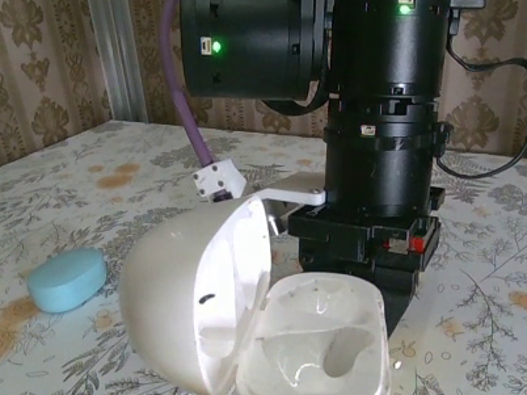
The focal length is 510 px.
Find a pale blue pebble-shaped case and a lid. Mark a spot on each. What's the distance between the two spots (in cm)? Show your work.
Pale blue pebble-shaped case: at (63, 282), depth ≈ 35.6 cm
Lid: at (194, 278), depth ≈ 6.1 cm
Offset across the image ≈ 15.7 cm
Depth offset = 35.6 - 6.1 = 29.5 cm
Distance = sqrt(offset across the image^2 + depth offset^2) = sqrt(15.7^2 + 29.5^2) = 33.4 cm
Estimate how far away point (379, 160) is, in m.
0.25
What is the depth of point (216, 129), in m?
0.82
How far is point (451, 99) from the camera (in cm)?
66.8
